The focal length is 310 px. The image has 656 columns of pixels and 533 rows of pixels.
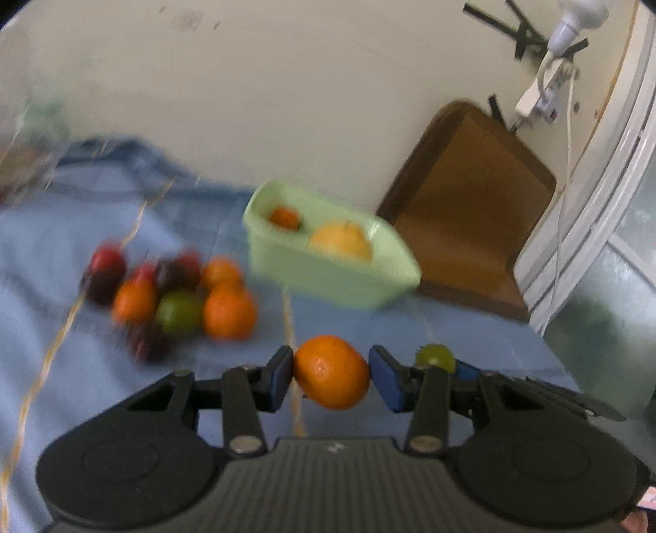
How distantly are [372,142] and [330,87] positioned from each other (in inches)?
3.84

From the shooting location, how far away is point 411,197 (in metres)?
0.429

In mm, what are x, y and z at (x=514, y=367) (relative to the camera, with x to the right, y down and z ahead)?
(225, 110, 326)

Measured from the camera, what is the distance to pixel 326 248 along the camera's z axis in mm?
267

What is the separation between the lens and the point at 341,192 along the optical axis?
0.423m

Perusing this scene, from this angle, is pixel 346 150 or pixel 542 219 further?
pixel 542 219

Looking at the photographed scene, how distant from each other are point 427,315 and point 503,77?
1.264 feet

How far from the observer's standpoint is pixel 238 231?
322 millimetres

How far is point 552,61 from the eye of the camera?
0.888 feet

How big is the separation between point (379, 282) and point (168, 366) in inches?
6.94

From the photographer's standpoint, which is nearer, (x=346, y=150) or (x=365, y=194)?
(x=346, y=150)

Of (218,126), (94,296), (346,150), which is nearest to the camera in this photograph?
(94,296)

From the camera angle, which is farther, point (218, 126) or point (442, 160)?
point (442, 160)

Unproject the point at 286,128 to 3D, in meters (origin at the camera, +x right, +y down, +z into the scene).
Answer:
(-0.062, -0.192, 0.348)

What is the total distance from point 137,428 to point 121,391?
10.2cm

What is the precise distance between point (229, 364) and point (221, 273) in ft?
0.223

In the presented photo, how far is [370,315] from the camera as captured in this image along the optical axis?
11.41 inches

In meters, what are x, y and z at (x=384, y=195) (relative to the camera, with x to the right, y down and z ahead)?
(0.072, -0.126, 0.438)

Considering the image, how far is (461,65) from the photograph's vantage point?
0.324m

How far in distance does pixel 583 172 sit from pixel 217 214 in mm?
710

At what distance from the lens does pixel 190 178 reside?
34.1 cm

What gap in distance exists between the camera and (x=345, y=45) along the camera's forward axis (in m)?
0.290

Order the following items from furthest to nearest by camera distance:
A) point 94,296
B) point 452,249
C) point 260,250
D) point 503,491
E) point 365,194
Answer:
1. point 452,249
2. point 365,194
3. point 260,250
4. point 94,296
5. point 503,491
